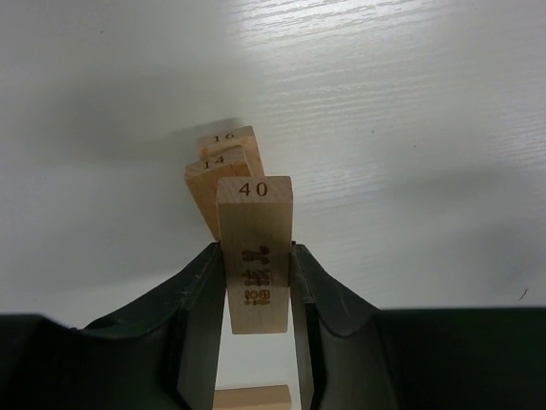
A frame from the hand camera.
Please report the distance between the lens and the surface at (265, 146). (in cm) It's about 18.3 cm away.
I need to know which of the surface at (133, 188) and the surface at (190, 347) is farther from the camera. Probably the surface at (133, 188).
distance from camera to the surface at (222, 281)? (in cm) About 13.9 cm from the camera.
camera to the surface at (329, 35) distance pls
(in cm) Roughly 16.3 cm.
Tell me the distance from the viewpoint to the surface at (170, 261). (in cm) 20.7 cm, roughly.
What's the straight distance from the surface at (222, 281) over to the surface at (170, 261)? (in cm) Estimated: 7.8 cm.
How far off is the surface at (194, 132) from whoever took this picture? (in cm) 17.4 cm or so.
